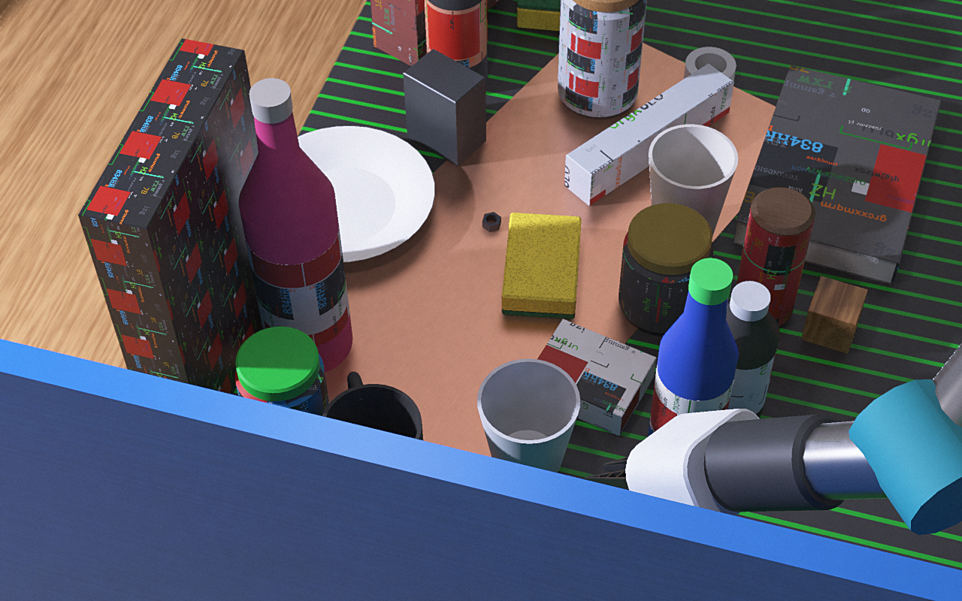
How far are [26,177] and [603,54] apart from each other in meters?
1.257

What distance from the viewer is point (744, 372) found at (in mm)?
1244

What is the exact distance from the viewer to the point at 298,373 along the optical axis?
1.199 m

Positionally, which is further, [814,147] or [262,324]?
[814,147]

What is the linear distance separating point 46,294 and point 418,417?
1.223 m

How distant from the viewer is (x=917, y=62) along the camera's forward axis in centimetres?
158.5

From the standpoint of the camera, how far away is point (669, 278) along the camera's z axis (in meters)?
1.309

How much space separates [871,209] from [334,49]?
1361 mm

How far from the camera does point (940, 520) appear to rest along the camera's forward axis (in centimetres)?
86.9

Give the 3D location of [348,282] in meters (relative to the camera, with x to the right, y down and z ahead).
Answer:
(-0.120, -0.017, 1.412)

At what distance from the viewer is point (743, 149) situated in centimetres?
150.9

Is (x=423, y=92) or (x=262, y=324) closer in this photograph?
(x=262, y=324)

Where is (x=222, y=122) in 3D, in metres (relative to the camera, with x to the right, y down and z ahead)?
(-0.196, -0.135, 1.179)

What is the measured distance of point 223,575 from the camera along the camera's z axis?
95.6 centimetres

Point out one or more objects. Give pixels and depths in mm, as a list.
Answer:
- box (180, 222): 1138 mm
- block (833, 314): 1331 mm

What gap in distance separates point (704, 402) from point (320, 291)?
322mm

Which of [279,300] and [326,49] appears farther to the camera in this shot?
[326,49]

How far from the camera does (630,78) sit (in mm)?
1507
